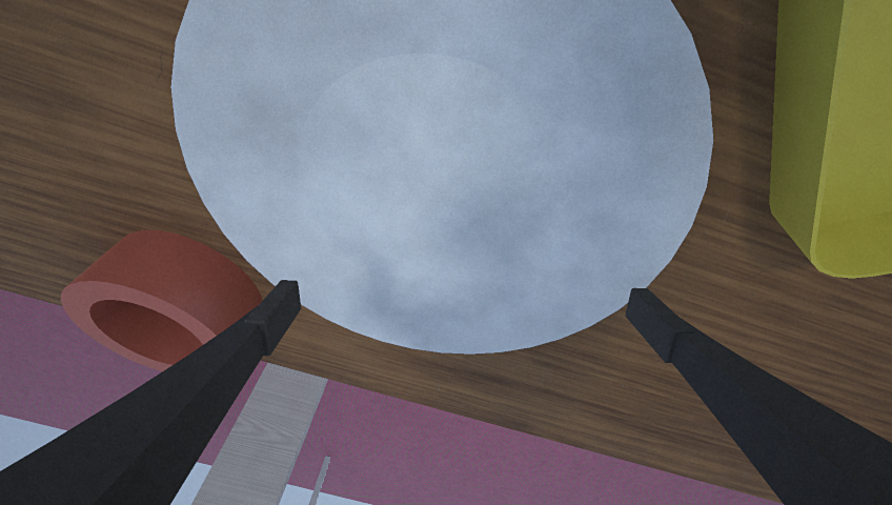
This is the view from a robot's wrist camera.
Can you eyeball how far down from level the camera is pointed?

47 deg

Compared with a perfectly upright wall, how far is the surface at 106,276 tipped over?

1 deg

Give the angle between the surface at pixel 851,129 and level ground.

0 deg

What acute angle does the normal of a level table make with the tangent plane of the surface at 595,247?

75 deg

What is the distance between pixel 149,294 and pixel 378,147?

16.6 centimetres

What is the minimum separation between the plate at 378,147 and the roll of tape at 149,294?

3.3 centimetres

